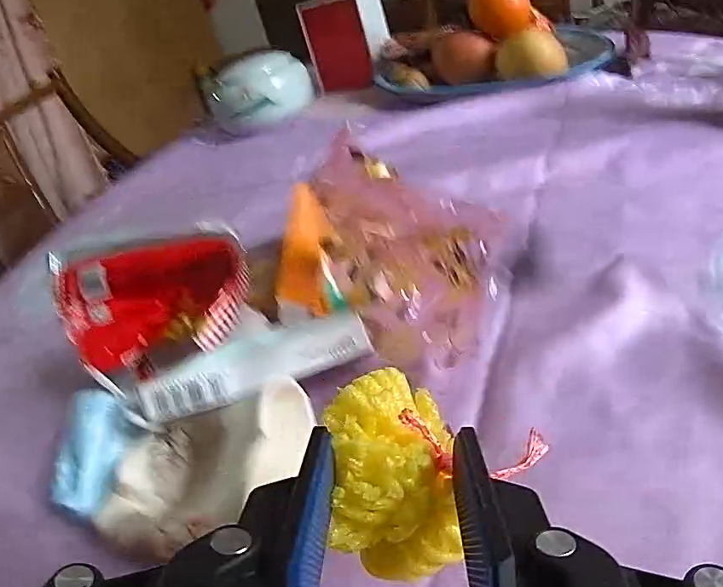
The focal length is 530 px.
What depth does the camera see the desk at <690, 498> at? No need to be exact. Answer: It's about 15 cm away.
Which of these two is further from the camera: pixel <2, 406>, pixel <438, 259>? Answer: Pixel <2, 406>, by depth.
Which would the camera see as farther away: pixel <576, 30> or pixel <706, 404>? Answer: Pixel <576, 30>, it's more distant.
At what distance from the camera does pixel <546, 376> appear? No need to be exact. Answer: Somewhere near 21 cm.
How far is the desk at <690, 498> from pixel <546, 376>? No need to be exact. Answer: It comes to 8 cm.
Find the depth of pixel <180, 271>. No need to be exact. Answer: Estimated at 26 cm.
Camera distance of pixel <572, 395>? No need to be exact. Answer: I'd estimate 20 cm.
Roughly how far is pixel <2, 406> from pixel <180, 271> in the actual scene? No need to be exact. Answer: About 19 cm, straight-line.
